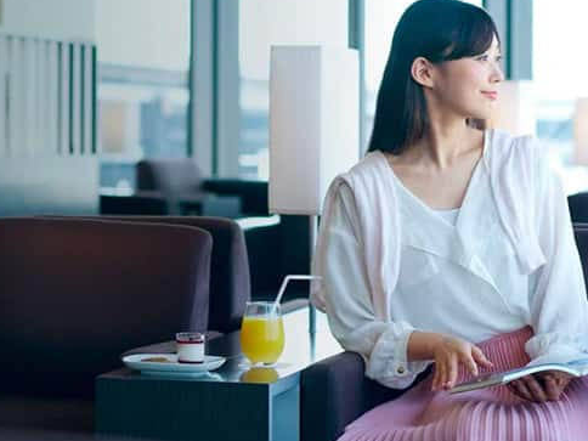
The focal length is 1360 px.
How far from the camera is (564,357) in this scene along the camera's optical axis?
7.42ft

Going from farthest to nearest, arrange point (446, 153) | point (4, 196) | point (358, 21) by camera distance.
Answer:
point (358, 21) > point (4, 196) > point (446, 153)

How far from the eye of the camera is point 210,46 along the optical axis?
30.7 ft

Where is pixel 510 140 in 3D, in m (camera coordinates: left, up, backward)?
(-0.41, 0.15, -2.58)

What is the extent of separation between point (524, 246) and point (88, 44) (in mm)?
3652

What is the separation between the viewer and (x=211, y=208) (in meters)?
7.08

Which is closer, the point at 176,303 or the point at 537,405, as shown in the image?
the point at 537,405

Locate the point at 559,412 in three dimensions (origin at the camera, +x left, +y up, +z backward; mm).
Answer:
(-437, -316, -2235)

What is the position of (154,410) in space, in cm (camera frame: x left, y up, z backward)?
(23, -31, -220)

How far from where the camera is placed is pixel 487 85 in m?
2.55

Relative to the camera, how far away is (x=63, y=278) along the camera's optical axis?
9.22 ft

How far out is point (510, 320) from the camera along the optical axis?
2.47 meters

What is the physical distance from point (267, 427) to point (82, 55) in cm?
384

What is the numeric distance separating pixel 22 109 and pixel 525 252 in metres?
3.31

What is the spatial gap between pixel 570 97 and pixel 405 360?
21.1ft

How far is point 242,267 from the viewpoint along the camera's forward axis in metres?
3.01

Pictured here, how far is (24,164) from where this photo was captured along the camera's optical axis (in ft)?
17.5

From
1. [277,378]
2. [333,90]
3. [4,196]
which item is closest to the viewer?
[277,378]

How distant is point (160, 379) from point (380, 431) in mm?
395

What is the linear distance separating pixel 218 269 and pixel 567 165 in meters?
6.14

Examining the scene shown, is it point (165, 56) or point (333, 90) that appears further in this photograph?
point (165, 56)

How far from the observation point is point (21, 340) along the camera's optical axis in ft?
9.23

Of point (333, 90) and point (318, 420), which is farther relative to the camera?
point (333, 90)
